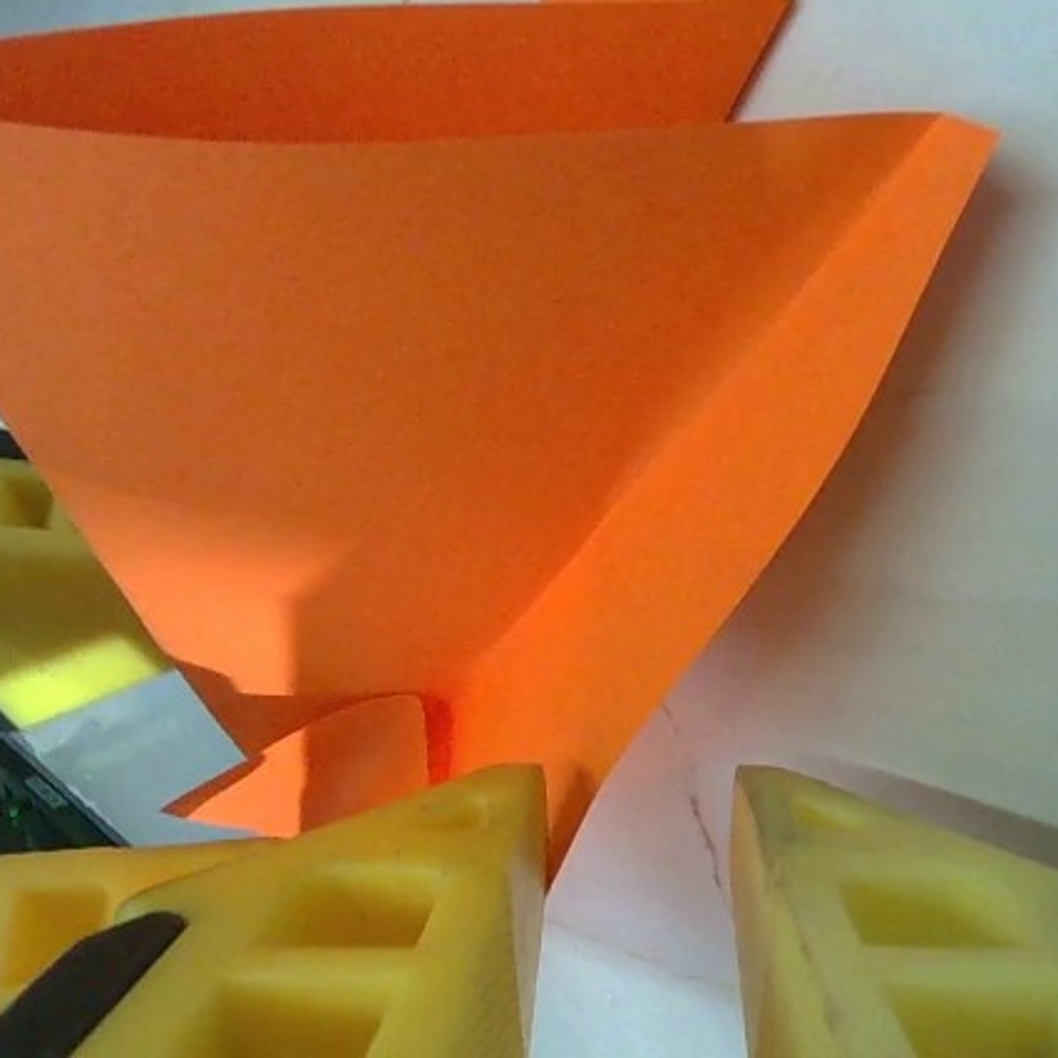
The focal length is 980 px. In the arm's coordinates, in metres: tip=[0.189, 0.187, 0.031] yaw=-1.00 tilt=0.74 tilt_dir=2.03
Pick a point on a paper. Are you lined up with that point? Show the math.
Paper: at (408, 363)
Spot straight below the gripper: (772, 708)
Offset right in the image ≈ -0.021 m
Offset up in the image ≈ 0.042 m
Image right, in the arm's axes = (cos(yaw), sin(yaw)) = (cos(-1.00), sin(-1.00)) = (0.540, -0.841)
Image up, in the arm's axes = (-sin(yaw), cos(yaw)) = (0.841, 0.540)
Move = offset right · image right + offset up · image up = -0.021 · (0.540, -0.841) + 0.042 · (0.841, 0.540) = (0.024, 0.040) m
Goal = tip + move = (0.189, 0.187) + (0.024, 0.040) = (0.213, 0.227) m
Distance to move = √(0.024² + 0.040²) = 0.047 m
Lined up (within 0.02 m)? 0.047 ≥ 0.02, so no
